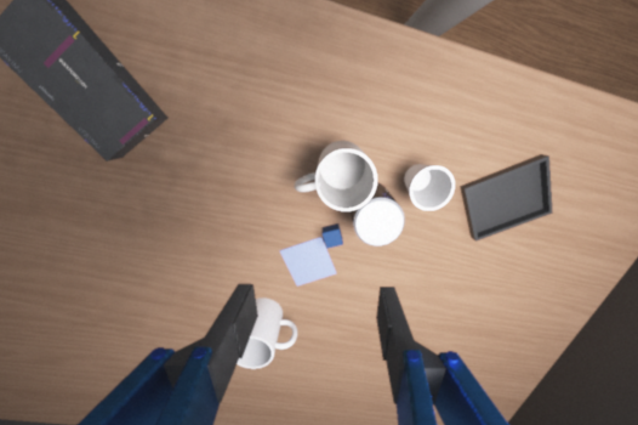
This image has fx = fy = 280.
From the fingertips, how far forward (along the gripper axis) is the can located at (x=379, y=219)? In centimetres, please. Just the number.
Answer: 24.7
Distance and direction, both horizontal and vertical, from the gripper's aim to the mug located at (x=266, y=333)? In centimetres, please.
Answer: left: 12.3 and down: 27.3
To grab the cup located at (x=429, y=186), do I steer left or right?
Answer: right
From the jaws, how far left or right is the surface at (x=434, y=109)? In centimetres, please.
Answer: right: 16.1
